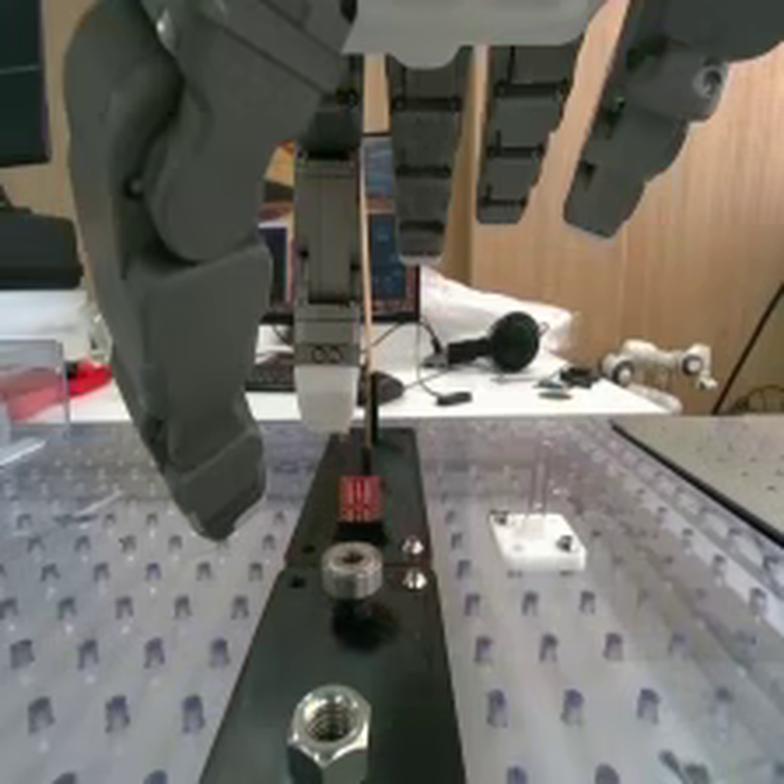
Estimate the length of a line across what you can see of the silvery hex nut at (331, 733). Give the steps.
Physical size ≈ 1.9 cm
Opposite edges: (288, 733), (369, 733)
Size in the image = 369 − 288 = 81 px
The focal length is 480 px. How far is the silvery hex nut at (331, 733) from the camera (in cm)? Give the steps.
Depth = focal length × physical size ÷ size in the image = 480 × 1.9 ÷ 81 = 11.3 cm
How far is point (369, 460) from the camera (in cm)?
30.7
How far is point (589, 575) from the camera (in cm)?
22.1
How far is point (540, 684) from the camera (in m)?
0.163
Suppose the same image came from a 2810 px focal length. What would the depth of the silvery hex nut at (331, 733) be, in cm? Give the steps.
Depth = focal length × physical size ÷ size in the image = 2810 × 1.9 ÷ 81 = 65.9 cm
